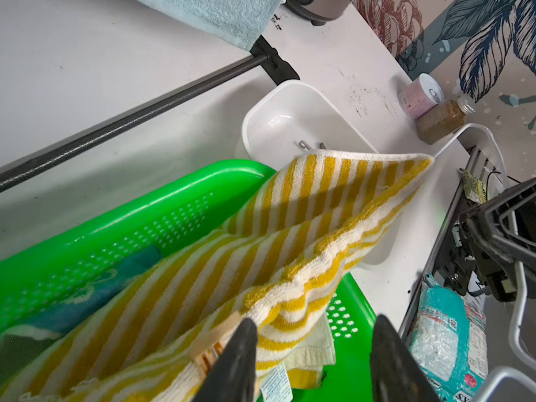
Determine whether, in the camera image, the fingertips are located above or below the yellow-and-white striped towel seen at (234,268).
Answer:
below
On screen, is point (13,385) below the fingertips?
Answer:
yes
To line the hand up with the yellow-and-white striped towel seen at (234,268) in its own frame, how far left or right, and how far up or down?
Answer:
5.7cm to the left and 7.5cm down
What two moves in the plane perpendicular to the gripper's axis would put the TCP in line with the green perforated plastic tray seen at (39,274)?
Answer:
16.7cm to the left and 5.3cm down
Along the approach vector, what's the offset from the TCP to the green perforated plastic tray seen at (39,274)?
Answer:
about 7.0cm
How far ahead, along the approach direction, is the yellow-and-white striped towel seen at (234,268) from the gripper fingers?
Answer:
about 9.6cm
